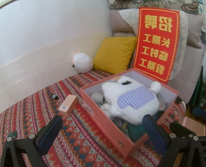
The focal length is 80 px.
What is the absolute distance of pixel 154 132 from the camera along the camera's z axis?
0.062 m

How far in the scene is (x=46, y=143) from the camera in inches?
1.79
